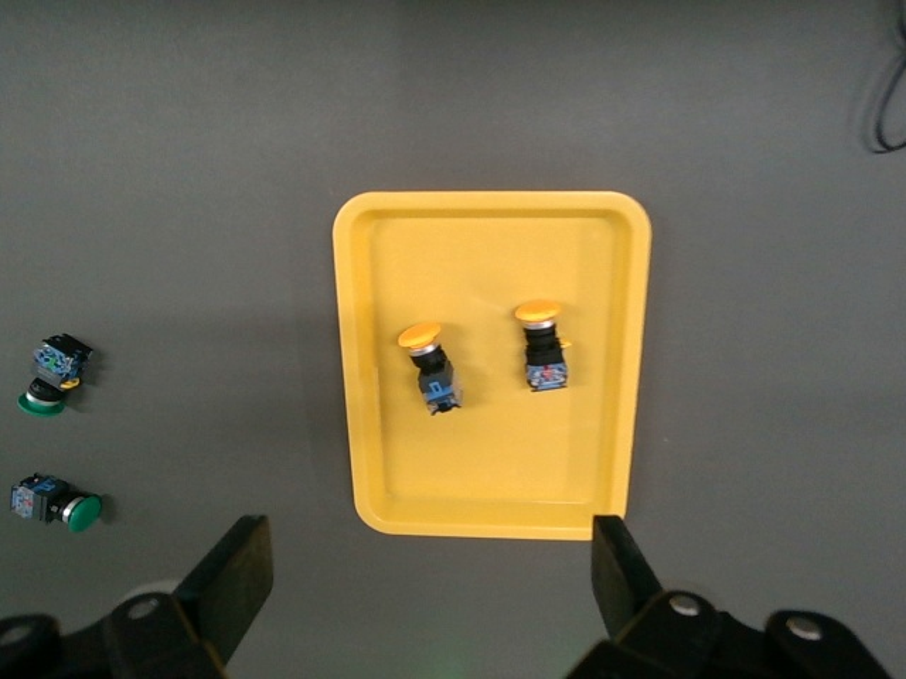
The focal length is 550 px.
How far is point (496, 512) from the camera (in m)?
0.558
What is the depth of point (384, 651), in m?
0.642
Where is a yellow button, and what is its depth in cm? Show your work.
Pixel: (419, 335)
Edges: (398, 343), (441, 328)
Apparent size = √((441 − 398)² + (343 − 328)²) = 46 px
Real size ≈ 4.0 cm
Distance = focal length × real size / apparent size = 550 × 4.0 / 46 = 47.8 cm
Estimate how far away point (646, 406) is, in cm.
52.4
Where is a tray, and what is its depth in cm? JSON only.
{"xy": [520, 463], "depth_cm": 55.2}
